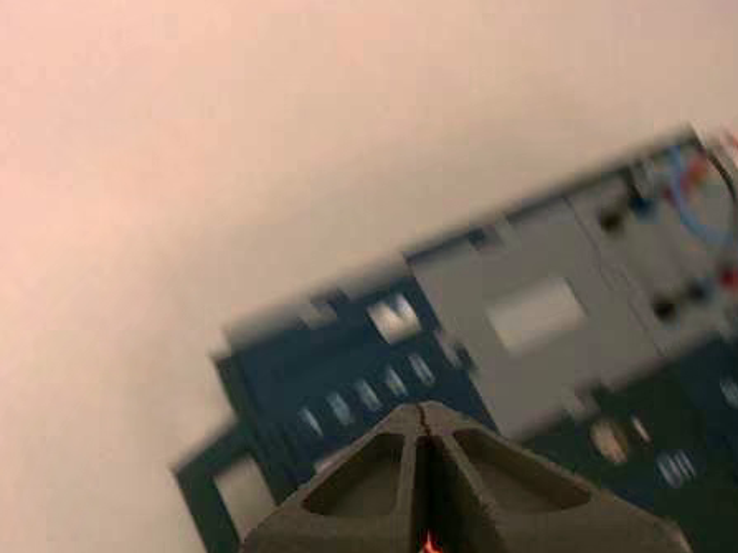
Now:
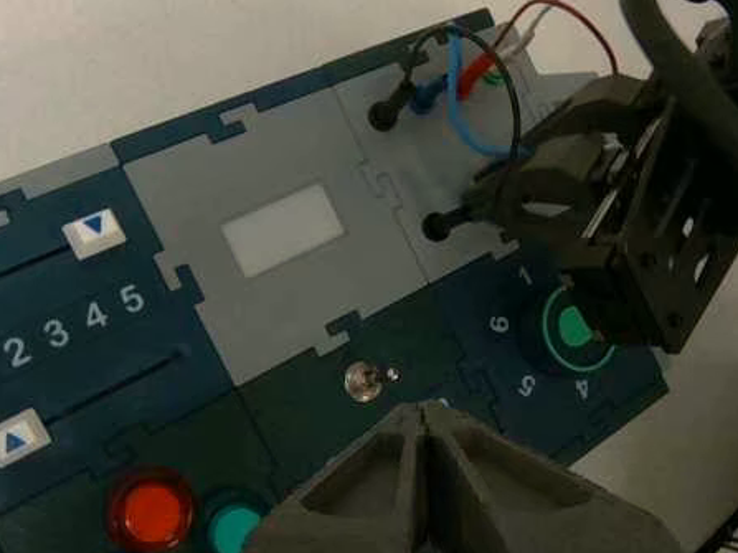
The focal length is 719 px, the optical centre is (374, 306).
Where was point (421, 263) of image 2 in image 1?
[655, 340]
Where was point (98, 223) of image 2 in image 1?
[395, 310]
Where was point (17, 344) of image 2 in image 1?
[342, 404]
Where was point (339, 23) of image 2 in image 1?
[559, 156]
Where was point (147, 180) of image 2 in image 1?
[429, 278]
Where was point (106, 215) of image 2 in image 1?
[402, 305]
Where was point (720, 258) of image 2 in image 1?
moved
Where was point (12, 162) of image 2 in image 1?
[312, 279]
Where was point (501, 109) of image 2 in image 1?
[715, 209]
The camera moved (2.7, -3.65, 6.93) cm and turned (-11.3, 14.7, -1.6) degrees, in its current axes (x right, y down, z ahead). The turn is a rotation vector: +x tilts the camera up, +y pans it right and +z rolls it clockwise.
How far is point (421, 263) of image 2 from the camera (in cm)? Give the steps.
Match in image 1: (655, 340)
Lens distortion: small
With the camera's turn undone = (655, 340) rotated by (11.3, -14.7, 1.6) degrees = (460, 204)
Parallax in y = 204 − 263 = -59 px
Pixels from centre = 204 − 306 = -102 px
Depth = (focal length × move down − pixels from centre × move ahead) ÷ parallax = (719 × (-3.65) − (-102) × 6.93) ÷ (-59) = (-2624.35 − (-706.86)) ÷ (-59) = -1917.49 ÷ (-59) = 32.5 cm
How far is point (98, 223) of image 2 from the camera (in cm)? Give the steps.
Match in image 1: (395, 310)
Lens distortion: small
With the camera's turn undone = (395, 310) rotated by (11.3, -14.7, 1.6) degrees = (208, 162)
Parallax in x = 208 − 98 = 110 px
Pixels from centre = 208 − 374 = -166 px
Depth = (focal length × move right − pixels from centre × move ahead) ÷ parallax = (719 × 2.7 − (-166) × 6.93) ÷ 110 = (1941.3 − (-1150.38)) ÷ 110 = 3091.68 ÷ 110 = 28.1 cm
